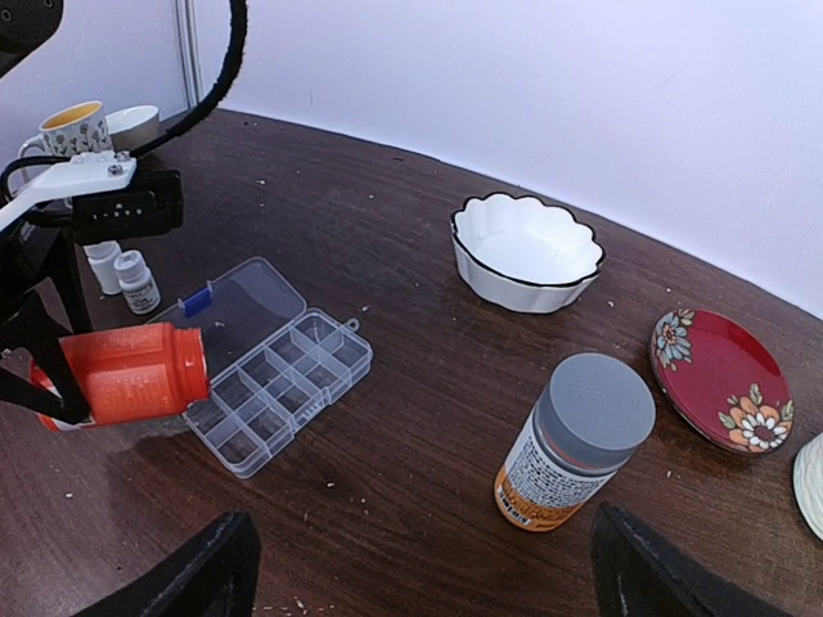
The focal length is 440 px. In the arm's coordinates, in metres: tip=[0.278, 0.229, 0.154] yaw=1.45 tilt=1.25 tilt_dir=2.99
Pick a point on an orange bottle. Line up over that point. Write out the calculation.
Orange bottle: pixel (138, 373)
Spot straight below the gripper: (403, 614)
Gap right in the picture ≈ -0.142 m
Gap up in the picture ≈ 0.088 m
Picture right, in the arm's axes = (cos(yaw), sin(yaw)) = (cos(1.45), sin(1.45)) = (0.121, 0.993)
Picture up, in the arm's axes = (-sin(yaw), cos(yaw)) = (-0.993, 0.121)
Move = gap right · picture right + gap up · picture up = -0.142 · (0.121, 0.993) + 0.088 · (-0.993, 0.121) = (-0.105, -0.130) m
Goal = tip + move = (0.278, 0.229) + (-0.105, -0.130) = (0.173, 0.099) m
Length of the move = √((-0.105)² + (-0.130)²) = 0.167 m
Lined up before the move (within 0.02 m)? 0.167 ≥ 0.02, so no
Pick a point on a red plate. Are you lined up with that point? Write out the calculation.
Red plate: pixel (718, 375)
Spot straight below the gripper: (403, 614)
Gap right in the picture ≈ 0.273 m
Gap up in the picture ≈ 0.160 m
Picture right, in the arm's axes = (cos(yaw), sin(yaw)) = (cos(1.45), sin(1.45)) = (0.121, 0.993)
Picture up, in the arm's axes = (-sin(yaw), cos(yaw)) = (-0.993, 0.121)
Move = gap right · picture right + gap up · picture up = 0.273 · (0.121, 0.993) + 0.160 · (-0.993, 0.121) = (-0.126, 0.290) m
Goal = tip + move = (0.278, 0.229) + (-0.126, 0.290) = (0.152, 0.519) m
Length of the move = √((-0.126)² + 0.290²) = 0.316 m
Lined up (within 0.02 m)? 0.316 ≥ 0.02, so no
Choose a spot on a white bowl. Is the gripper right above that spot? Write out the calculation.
White bowl: pixel (527, 257)
Spot straight below the gripper: (403, 614)
Gap right in the picture ≈ 0.114 m
Gap up in the picture ≈ 0.302 m
Picture right, in the arm's axes = (cos(yaw), sin(yaw)) = (cos(1.45), sin(1.45)) = (0.121, 0.993)
Picture up, in the arm's axes = (-sin(yaw), cos(yaw)) = (-0.993, 0.121)
Move = gap right · picture right + gap up · picture up = 0.114 · (0.121, 0.993) + 0.302 · (-0.993, 0.121) = (-0.286, 0.150) m
Goal = tip + move = (0.278, 0.229) + (-0.286, 0.150) = (-0.008, 0.379) m
Length of the move = √((-0.286)² + 0.150²) = 0.323 m
Lined up (within 0.02 m)? 0.323 ≥ 0.02, so no
